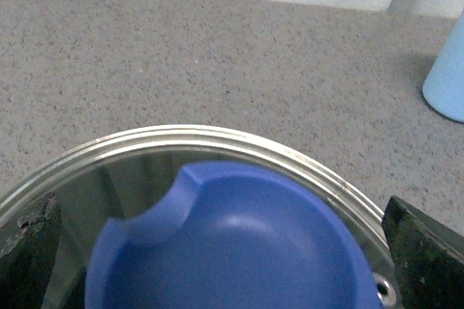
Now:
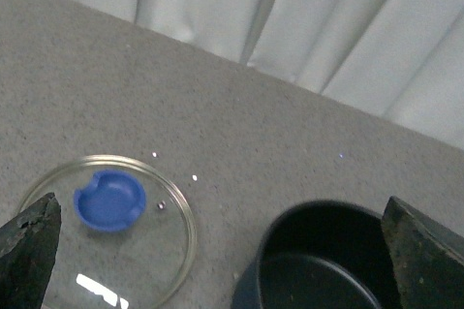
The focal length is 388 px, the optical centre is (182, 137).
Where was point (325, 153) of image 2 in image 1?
[173, 65]
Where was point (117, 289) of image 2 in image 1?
out of view
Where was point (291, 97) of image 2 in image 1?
[116, 5]
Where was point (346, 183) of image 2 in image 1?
[207, 98]
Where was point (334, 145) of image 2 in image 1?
[185, 51]
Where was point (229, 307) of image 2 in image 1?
out of view
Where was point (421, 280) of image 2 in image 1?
on the gripper
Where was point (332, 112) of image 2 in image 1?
[179, 9]
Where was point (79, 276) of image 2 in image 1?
out of view
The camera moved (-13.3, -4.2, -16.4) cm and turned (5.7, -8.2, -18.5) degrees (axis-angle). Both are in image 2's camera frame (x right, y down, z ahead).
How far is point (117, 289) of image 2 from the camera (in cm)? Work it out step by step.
Match in image 1: out of view, so can't triangulate
Depth by eye ≈ 32.4 cm
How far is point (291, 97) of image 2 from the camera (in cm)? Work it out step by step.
Match in image 1: (116, 5)
Lens distortion: small
Without the rotation = (116, 5) rotated by (-5.7, 8.2, 18.5) degrees = (210, 42)
Disparity in x = 210 - 291 = -81 px
Pixels from centre = 210 - 182 = 28 px
Depth = (focal length × move right - pixels from centre × move ahead) / disparity = (388 × (-13.3) - 28 × (-16.4)) / (-81) = (-5160.4 - (-459.2)) / (-81) = -4701.2 / (-81) = 58.0 cm
